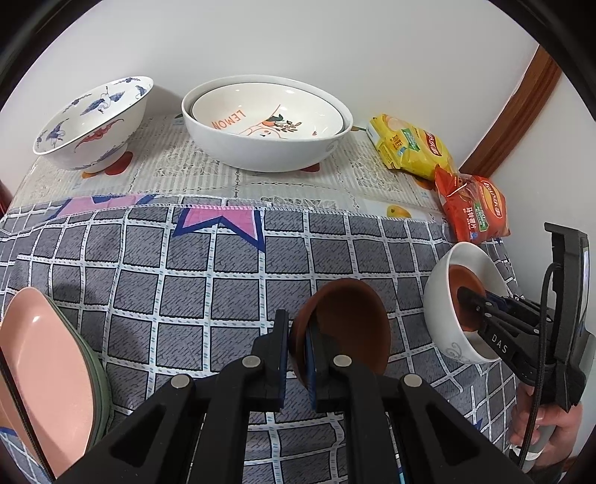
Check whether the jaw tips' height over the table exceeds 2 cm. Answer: Yes
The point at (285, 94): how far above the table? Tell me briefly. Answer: It's 4.8 cm up.
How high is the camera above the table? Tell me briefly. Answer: It's 17.0 cm up.
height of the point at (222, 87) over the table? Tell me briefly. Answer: It's 5.8 cm up.
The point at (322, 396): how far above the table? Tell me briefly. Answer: Its height is 9.4 cm.
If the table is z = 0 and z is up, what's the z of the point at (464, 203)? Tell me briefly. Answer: Its height is 4.9 cm.
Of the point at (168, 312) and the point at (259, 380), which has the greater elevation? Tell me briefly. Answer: It's the point at (259, 380).
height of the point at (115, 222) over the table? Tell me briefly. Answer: Its height is 2.0 cm.
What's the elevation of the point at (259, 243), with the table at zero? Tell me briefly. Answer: Its height is 0.0 cm.
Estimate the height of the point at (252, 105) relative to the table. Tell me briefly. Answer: Its height is 2.7 cm.
